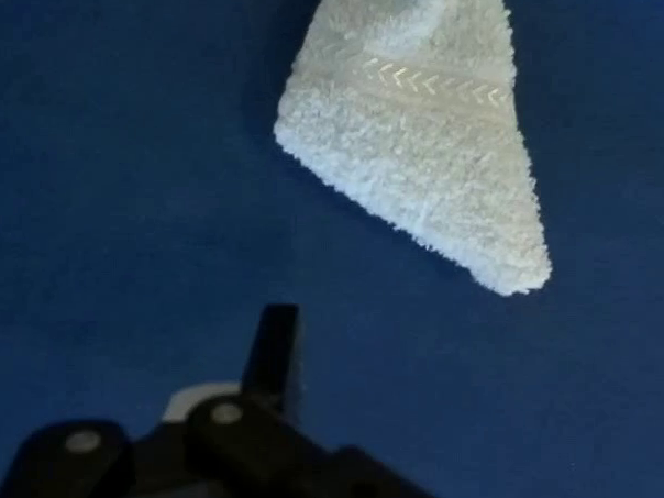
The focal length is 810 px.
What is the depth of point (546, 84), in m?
0.322
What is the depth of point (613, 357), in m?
0.346
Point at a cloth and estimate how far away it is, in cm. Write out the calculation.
Location: (420, 81)
Edge pixels: (277, 112), (516, 72)
Size in the image = sqrt((516 - 277)^2 + (112 - 72)^2) = 242 px
Actual size ≈ 9.5 cm
Depth = focal length * actual size / size in the image = 810 * 9.5 / 242 = 31.8 cm
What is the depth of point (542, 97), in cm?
32.3
